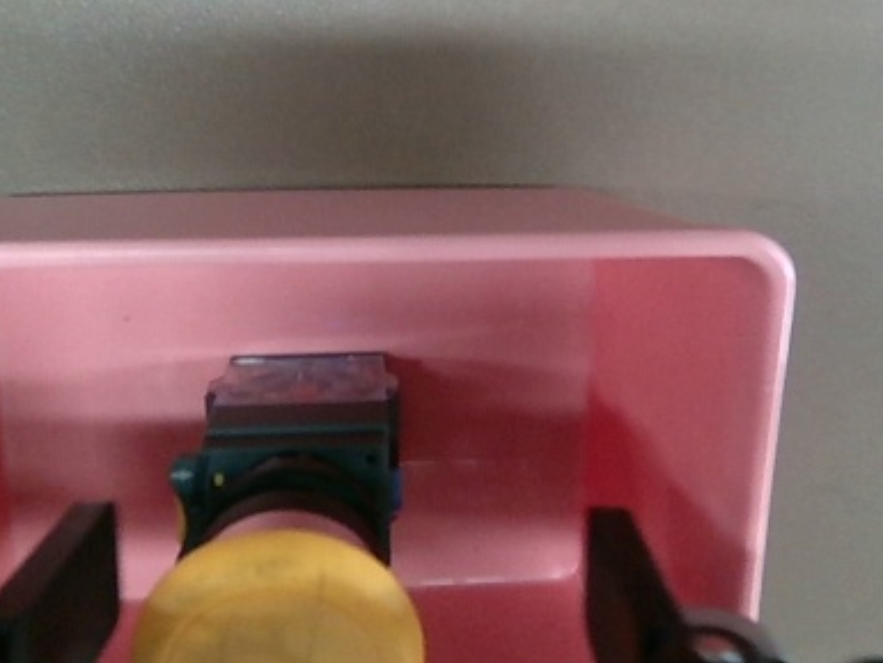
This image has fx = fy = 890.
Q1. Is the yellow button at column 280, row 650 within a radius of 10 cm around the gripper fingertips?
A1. yes

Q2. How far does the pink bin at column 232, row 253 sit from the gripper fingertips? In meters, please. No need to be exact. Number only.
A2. 0.07

